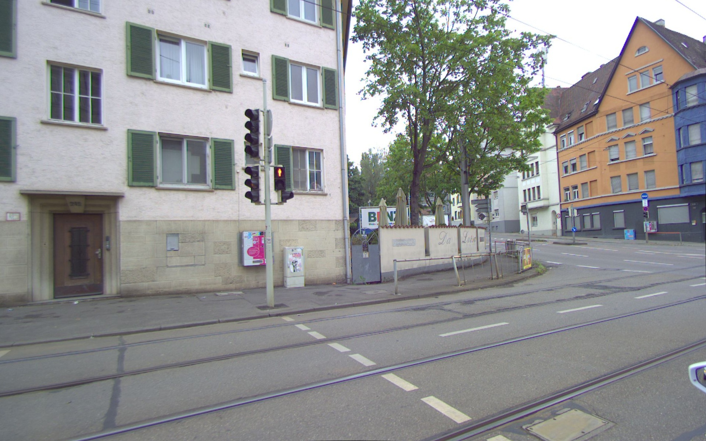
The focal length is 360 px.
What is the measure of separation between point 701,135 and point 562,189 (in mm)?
16111

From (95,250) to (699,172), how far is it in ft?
144

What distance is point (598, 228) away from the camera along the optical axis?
41202mm

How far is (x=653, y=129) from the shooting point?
3591cm

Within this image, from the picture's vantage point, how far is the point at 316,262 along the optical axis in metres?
12.5

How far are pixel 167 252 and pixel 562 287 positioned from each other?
36.2 feet

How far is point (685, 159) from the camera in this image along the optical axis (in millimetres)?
33074

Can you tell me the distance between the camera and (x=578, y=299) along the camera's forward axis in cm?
831

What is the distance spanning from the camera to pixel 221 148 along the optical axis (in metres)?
11.1

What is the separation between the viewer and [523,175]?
2144 inches

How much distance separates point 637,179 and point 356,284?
1544 inches

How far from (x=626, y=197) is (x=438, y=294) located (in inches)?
1544

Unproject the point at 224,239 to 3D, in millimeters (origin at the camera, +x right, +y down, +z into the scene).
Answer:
(-3988, 481, 11022)

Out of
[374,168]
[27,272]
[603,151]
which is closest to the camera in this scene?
[27,272]

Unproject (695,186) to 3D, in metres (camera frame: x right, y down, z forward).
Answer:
(30.37, -3.14, 32.35)

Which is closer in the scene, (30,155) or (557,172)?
(30,155)

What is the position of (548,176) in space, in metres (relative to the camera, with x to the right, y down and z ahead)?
(26.48, -6.11, 49.81)

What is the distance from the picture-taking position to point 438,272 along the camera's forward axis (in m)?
14.3

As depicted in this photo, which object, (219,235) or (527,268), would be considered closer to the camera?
(219,235)

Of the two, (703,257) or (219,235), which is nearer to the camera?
(219,235)

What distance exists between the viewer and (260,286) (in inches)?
449

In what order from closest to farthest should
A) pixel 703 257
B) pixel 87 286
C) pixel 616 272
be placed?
1. pixel 87 286
2. pixel 616 272
3. pixel 703 257

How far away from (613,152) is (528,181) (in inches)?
551
